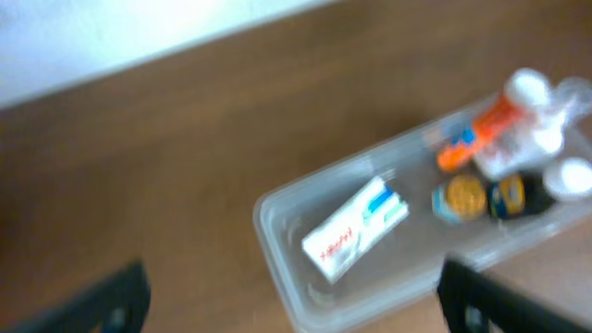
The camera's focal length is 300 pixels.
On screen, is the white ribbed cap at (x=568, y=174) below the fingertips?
No.
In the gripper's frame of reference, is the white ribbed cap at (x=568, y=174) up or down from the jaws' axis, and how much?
In the gripper frame, the vertical correction needed to align with the white ribbed cap at (x=568, y=174) is 2.1 inches down.
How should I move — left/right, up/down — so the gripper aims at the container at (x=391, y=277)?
Just 4.3 inches right and 7.7 inches down.
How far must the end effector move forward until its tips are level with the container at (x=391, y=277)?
That'd be 7.2 inches.
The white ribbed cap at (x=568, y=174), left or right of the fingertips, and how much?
Roughly 9.9 inches right for the white ribbed cap at (x=568, y=174).
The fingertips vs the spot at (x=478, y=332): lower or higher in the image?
In the image, the fingertips appear higher than the spot at (x=478, y=332).
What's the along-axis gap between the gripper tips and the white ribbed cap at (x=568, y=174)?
About 6.8 inches, forward only.
